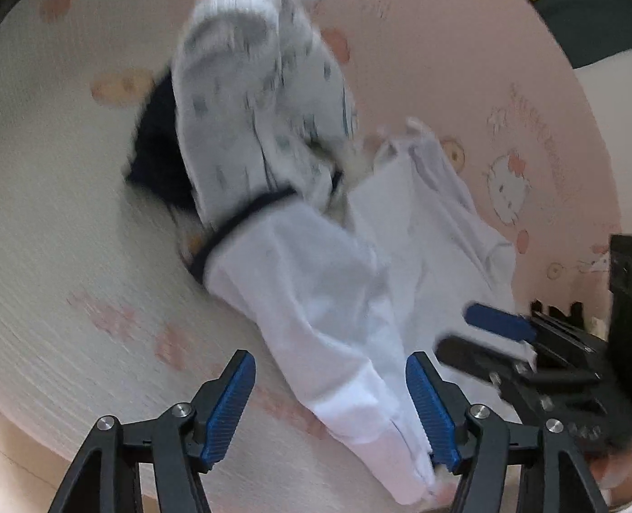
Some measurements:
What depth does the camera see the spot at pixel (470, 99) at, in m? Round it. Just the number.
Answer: 0.38
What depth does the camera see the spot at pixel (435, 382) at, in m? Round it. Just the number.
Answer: 0.08
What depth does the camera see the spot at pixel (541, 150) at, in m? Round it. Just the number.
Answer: 0.43
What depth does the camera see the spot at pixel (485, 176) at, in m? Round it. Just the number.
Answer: 0.44
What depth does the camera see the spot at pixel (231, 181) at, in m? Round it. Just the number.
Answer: 0.14
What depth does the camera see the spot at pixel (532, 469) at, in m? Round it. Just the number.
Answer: 0.05
